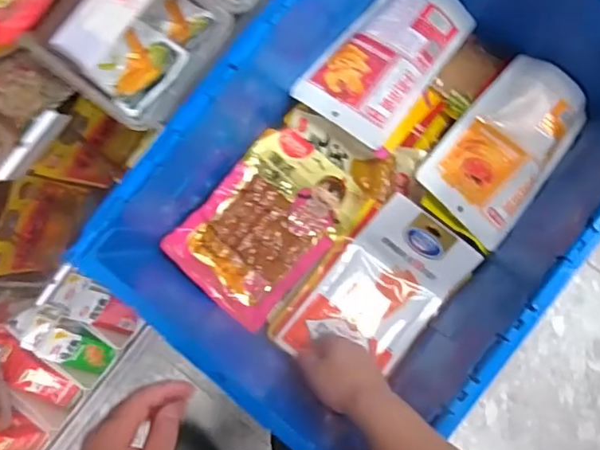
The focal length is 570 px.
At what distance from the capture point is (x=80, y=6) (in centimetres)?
43.6

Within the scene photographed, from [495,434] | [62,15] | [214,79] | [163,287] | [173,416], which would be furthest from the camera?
[495,434]

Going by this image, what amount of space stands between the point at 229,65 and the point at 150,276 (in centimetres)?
29.3

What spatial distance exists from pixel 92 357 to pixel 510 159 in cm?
84.6

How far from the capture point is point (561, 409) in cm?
127.2

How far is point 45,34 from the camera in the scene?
44.3 cm

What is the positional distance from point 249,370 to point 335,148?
0.32 meters

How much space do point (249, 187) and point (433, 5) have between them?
354mm

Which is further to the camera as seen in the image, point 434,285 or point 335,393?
point 434,285

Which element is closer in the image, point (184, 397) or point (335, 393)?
point (184, 397)

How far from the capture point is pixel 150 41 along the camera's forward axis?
582mm

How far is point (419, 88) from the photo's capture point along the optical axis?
0.75 m

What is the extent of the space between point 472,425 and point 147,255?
88.8 centimetres

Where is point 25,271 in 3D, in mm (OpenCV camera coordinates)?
(-461, 76, 981)

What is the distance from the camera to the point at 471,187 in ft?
2.39

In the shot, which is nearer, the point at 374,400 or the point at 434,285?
the point at 374,400

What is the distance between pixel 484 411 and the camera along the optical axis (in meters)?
1.28

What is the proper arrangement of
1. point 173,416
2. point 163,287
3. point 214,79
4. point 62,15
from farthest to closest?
point 163,287, point 214,79, point 173,416, point 62,15

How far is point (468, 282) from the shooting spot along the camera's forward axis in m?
0.75

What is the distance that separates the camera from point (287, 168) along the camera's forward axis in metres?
0.78

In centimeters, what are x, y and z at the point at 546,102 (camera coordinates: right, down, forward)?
(32.3, -16.1, 73.1)

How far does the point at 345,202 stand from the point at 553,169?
11.21 inches

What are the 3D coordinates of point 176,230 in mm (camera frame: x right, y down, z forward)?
(-164, 6, 767)
